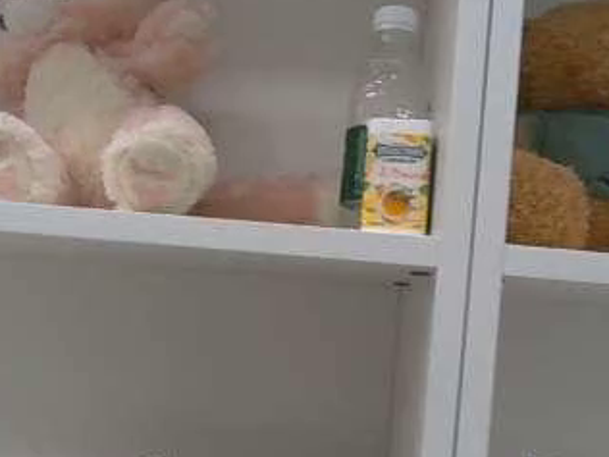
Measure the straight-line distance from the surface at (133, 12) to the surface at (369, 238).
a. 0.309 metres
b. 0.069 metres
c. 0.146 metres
a.
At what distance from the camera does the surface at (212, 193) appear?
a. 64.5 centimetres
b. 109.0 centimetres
a.
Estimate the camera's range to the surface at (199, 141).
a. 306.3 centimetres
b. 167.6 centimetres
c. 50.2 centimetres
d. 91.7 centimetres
c.
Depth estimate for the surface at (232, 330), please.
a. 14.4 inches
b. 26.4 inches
b.
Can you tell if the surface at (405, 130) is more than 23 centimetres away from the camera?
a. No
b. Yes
b.
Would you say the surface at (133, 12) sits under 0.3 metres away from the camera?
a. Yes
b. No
b.
